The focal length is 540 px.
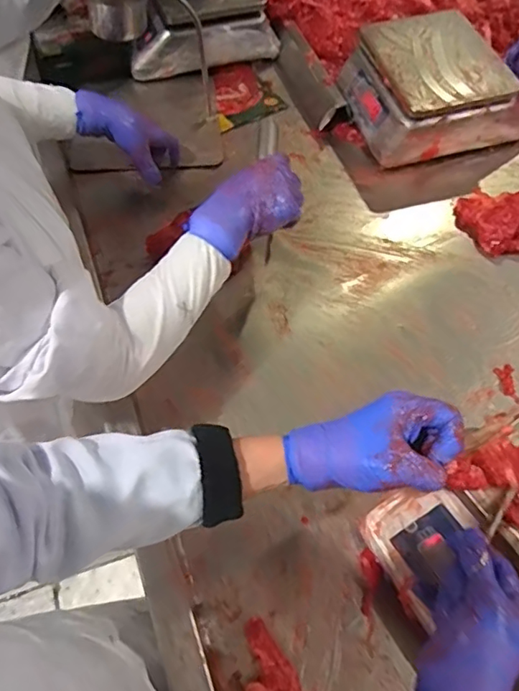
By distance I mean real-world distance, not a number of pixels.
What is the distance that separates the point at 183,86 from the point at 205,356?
55.1 cm

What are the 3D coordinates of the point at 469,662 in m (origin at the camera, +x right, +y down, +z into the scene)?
(0.143, 0.217, 0.374)

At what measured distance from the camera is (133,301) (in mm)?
514

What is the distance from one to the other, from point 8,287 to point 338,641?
1.512 feet

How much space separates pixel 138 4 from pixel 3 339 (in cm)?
58.3

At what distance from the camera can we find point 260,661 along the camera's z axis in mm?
524

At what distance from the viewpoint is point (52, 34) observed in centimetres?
99.2

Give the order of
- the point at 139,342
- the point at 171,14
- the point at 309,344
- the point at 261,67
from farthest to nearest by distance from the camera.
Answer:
the point at 261,67 → the point at 171,14 → the point at 309,344 → the point at 139,342

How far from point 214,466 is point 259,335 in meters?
0.346

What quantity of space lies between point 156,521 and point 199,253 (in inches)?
10.49

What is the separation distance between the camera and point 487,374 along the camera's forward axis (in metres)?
0.726

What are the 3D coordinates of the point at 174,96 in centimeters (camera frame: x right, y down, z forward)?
(-15.3, -44.1, 94.6)

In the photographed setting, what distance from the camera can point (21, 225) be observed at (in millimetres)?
442

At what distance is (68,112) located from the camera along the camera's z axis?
72.7 centimetres

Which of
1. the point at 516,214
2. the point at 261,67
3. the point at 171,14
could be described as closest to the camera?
the point at 516,214

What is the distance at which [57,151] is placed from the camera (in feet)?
2.598

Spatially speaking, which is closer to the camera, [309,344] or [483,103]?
[309,344]

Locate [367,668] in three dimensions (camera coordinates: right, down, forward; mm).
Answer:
(107, 324, 542)

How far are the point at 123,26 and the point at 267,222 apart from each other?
1.393 ft

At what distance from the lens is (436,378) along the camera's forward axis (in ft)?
2.373

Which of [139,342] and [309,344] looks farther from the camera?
[309,344]

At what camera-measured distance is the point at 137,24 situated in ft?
2.626

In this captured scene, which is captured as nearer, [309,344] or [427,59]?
[309,344]
